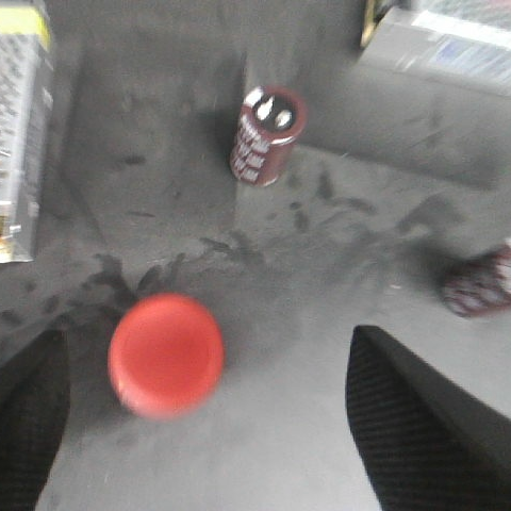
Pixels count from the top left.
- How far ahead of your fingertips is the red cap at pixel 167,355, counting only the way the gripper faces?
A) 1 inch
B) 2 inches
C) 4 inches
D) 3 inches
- B
